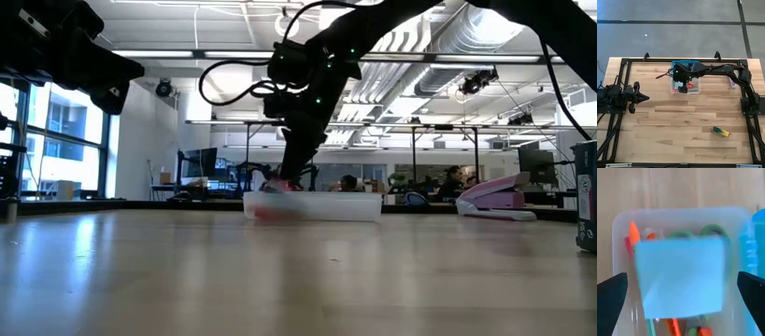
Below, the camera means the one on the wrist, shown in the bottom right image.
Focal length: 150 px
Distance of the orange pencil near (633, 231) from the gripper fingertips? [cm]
It measures 7.8 centimeters.
